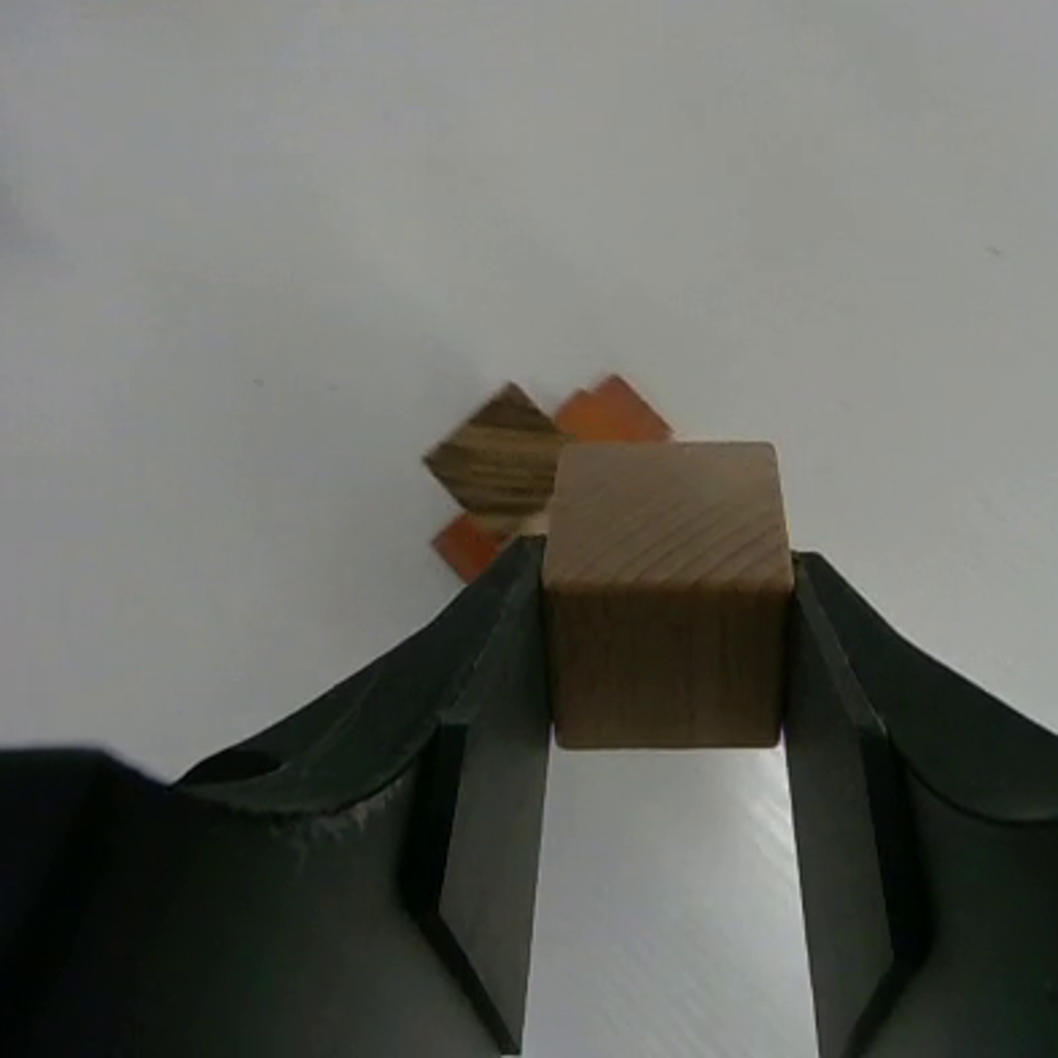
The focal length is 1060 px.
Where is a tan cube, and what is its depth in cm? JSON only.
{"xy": [666, 566], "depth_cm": 12.6}
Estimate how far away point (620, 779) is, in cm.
35.9
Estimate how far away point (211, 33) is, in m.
0.43
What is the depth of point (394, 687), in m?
0.09
